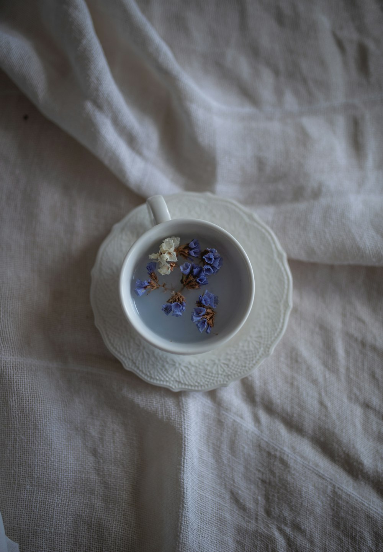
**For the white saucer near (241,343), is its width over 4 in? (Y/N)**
Y

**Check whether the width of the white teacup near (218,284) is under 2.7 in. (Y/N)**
N

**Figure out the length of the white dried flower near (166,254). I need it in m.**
0.027 m

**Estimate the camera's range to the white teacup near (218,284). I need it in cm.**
33.8 cm

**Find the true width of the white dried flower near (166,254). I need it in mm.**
17 mm

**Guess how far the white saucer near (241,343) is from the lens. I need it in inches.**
13.7 in

